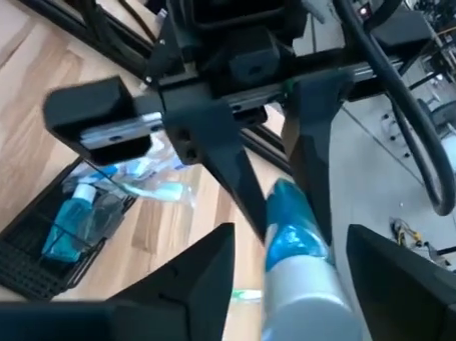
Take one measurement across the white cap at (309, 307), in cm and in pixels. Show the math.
Actual size ≈ 1.9 cm
Endpoints: (265, 307), (350, 307)
Size in pixels = 350 - 265 = 85 px
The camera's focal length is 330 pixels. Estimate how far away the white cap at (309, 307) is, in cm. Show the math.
Depth = focal length * actual size / size in pixels = 330 * 1.9 / 85 = 7.4 cm
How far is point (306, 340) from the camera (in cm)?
7.2
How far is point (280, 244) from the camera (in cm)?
9.7
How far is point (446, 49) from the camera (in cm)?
447.0
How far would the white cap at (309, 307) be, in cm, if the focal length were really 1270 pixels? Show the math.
Depth = focal length * actual size / size in pixels = 1270 * 1.9 / 85 = 28.4 cm
